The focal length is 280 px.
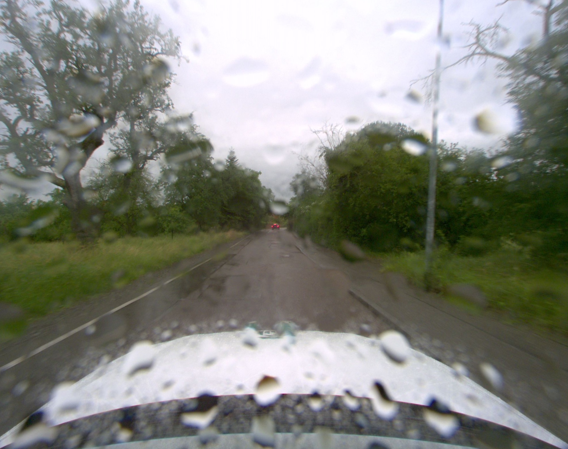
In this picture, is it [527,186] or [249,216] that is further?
[249,216]

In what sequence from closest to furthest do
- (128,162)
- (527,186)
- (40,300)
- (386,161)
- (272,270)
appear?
(40,300), (527,186), (272,270), (386,161), (128,162)

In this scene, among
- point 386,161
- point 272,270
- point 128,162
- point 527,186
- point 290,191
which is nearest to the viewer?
point 527,186

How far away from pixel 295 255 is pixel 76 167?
10.1 metres

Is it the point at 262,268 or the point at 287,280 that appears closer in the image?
the point at 287,280

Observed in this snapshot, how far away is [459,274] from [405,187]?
24.0 ft

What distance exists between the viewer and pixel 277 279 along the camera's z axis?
7789 millimetres

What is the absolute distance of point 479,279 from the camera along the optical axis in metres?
5.59

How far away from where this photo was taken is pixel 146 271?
931cm

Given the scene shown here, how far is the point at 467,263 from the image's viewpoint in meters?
7.40

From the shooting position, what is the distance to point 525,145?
24.4 feet

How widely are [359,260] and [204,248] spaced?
33.1 feet

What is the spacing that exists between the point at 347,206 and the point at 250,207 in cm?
2685

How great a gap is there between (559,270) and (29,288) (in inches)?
426

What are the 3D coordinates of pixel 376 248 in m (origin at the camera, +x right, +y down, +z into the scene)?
(4.79, 1.23, 14.75)

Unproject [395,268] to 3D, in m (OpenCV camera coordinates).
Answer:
(3.19, 1.25, 8.21)

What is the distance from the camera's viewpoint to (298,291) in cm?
646

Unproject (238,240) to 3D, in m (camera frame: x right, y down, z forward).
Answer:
(-4.58, 1.58, 26.98)

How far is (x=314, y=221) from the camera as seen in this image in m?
21.5

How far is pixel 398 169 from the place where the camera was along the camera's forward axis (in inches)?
524

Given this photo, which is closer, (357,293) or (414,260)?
(357,293)

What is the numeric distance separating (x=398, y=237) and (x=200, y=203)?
1845 cm

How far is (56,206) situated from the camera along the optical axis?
31910 mm
